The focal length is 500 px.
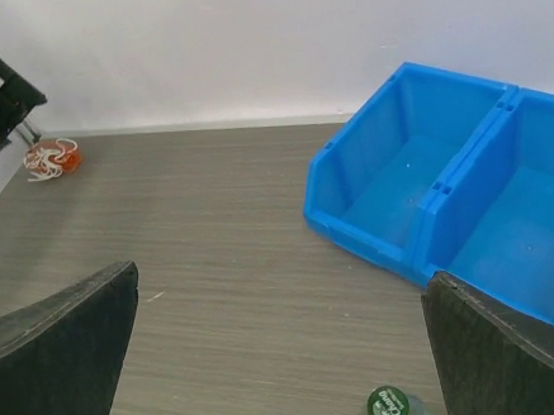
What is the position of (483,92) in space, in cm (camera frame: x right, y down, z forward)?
(24.1, -13.4, 57.5)

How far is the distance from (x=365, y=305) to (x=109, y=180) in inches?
19.73

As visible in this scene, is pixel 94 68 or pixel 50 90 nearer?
pixel 94 68

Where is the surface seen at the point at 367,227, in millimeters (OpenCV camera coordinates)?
(113, 25, 620)

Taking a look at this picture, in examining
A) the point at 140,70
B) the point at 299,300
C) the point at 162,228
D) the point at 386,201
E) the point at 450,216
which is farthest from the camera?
the point at 140,70

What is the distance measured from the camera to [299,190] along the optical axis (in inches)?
27.48

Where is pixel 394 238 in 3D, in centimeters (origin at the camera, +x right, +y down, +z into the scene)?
(14.3, 3.8, 59.7)

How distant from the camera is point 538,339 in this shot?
8.8 cm

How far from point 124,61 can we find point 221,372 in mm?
548

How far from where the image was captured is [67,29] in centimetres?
81.4

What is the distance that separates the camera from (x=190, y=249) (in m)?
0.684

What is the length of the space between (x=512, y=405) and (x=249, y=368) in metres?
0.482

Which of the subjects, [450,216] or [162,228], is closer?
[450,216]

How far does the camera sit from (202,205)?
734 millimetres

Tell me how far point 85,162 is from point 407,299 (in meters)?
0.626

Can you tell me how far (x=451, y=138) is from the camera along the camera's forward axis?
64.9 centimetres

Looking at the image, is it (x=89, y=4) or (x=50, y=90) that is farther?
(x=50, y=90)

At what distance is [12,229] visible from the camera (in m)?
0.826

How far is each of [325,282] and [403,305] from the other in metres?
0.097

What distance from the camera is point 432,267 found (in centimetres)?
50.1

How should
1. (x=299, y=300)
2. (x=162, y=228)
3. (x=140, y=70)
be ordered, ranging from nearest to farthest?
(x=299, y=300) < (x=162, y=228) < (x=140, y=70)

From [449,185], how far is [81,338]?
0.439 meters

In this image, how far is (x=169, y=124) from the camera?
35.66 inches
